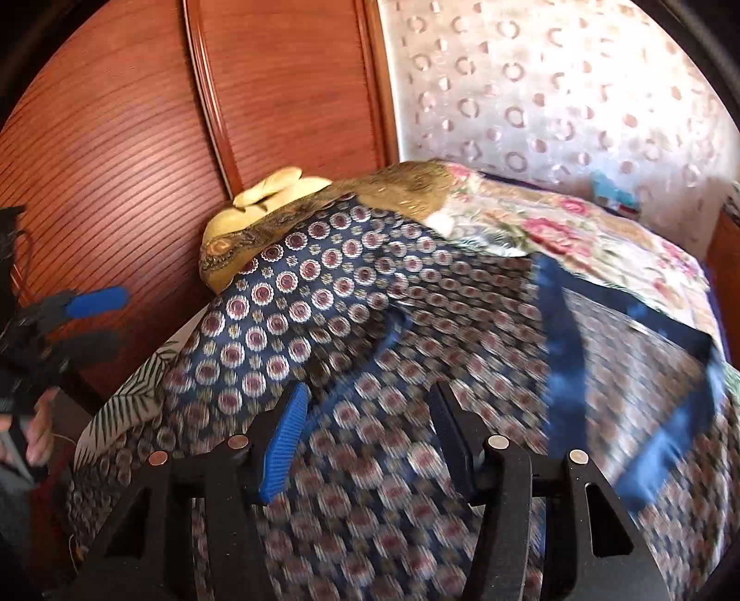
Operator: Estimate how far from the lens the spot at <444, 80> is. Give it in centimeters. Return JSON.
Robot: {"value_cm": 139.1}
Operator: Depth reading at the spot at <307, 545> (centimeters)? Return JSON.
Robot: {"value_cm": 11.6}
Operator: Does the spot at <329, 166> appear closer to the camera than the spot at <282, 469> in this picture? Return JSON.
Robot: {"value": false}
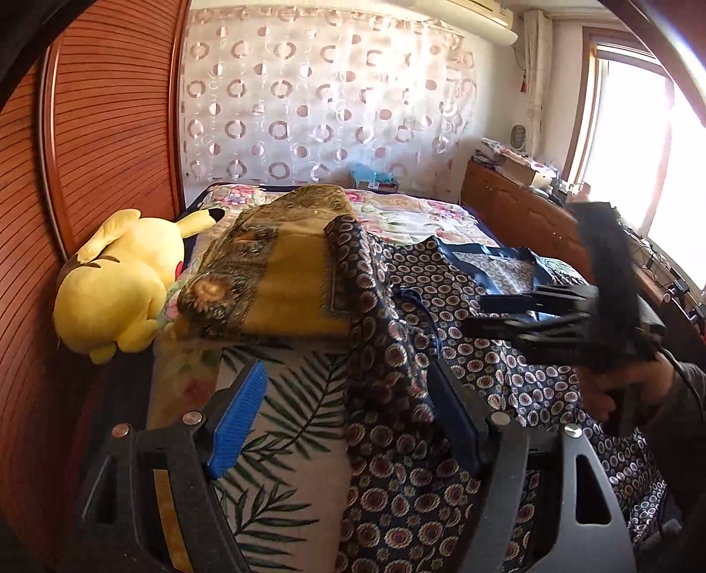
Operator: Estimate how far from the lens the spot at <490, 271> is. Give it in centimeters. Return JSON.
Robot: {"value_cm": 38.4}
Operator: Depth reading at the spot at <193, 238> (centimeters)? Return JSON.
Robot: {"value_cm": 73.9}
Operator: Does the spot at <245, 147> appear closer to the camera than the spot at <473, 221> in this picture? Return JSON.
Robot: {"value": false}
